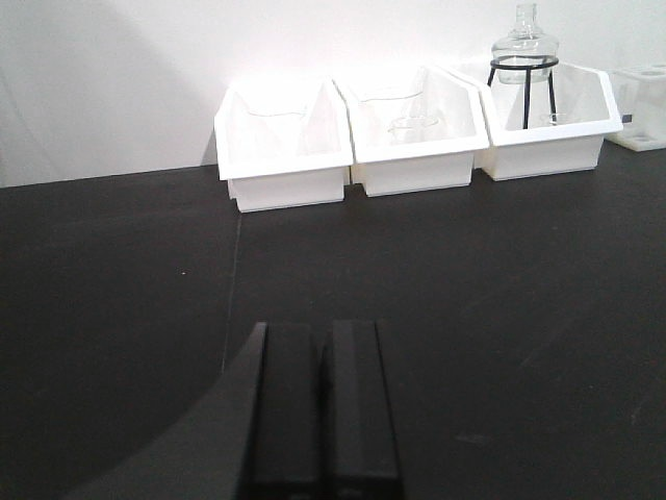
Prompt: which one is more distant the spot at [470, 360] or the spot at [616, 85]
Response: The spot at [616, 85].

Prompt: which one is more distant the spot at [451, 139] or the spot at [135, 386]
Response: The spot at [451, 139].

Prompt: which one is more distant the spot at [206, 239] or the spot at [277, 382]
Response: The spot at [206, 239].

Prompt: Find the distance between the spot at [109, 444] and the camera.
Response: 321 millimetres.

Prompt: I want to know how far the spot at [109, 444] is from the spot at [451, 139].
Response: 466 millimetres.

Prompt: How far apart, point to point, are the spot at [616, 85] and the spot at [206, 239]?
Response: 617 millimetres.

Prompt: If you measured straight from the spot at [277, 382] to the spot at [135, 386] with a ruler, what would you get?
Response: 311 millimetres.

